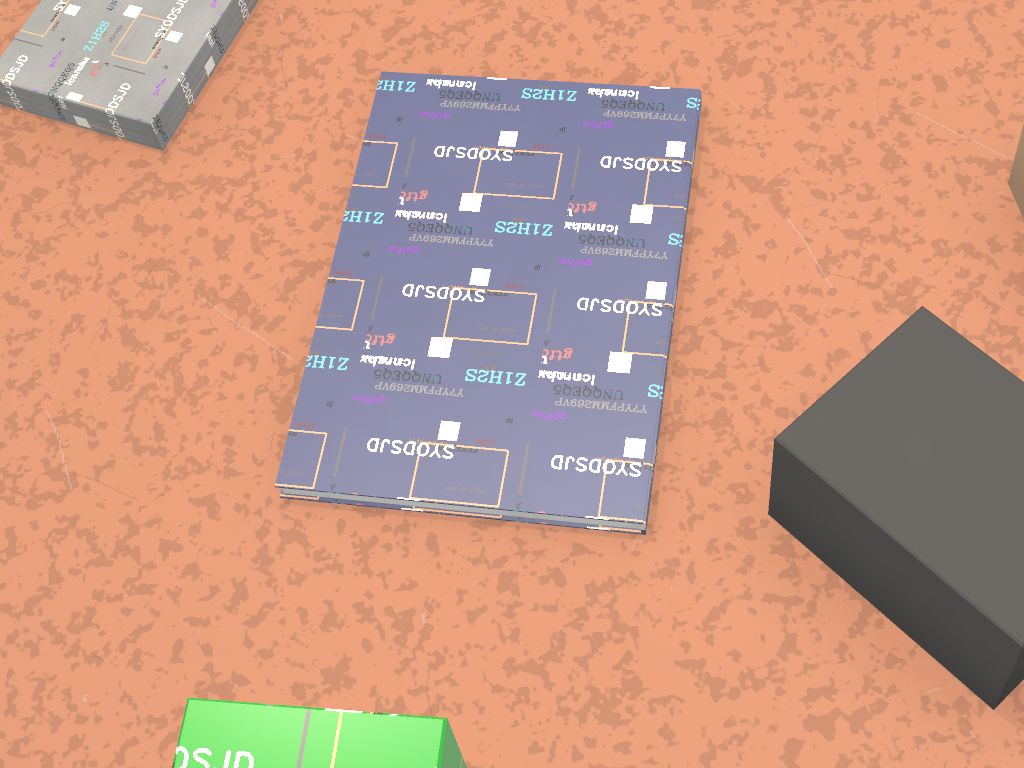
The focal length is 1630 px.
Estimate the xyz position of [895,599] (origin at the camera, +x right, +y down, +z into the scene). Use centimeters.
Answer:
(14.7, 8.2, 62.2)

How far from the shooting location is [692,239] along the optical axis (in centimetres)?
74.3

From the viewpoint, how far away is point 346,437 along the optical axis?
695 millimetres

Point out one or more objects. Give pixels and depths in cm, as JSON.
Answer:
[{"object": "book", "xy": [500, 303], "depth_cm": 72.2}]

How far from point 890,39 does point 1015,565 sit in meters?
0.316

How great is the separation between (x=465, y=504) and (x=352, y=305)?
115 millimetres

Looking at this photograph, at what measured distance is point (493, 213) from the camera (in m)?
0.748

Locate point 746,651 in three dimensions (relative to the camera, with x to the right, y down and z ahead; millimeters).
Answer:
(92, 105, 640)

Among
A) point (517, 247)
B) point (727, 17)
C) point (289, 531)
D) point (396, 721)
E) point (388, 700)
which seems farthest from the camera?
point (727, 17)

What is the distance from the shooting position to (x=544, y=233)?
73.9cm

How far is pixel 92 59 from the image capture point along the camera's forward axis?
2.649ft

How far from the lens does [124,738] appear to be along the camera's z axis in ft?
2.124

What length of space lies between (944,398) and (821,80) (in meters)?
0.227

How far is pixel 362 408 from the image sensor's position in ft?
2.301

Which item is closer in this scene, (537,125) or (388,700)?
(388,700)

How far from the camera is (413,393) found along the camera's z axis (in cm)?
70.3

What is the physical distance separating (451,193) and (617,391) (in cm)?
13.3

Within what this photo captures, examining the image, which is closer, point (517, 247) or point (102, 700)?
point (102, 700)
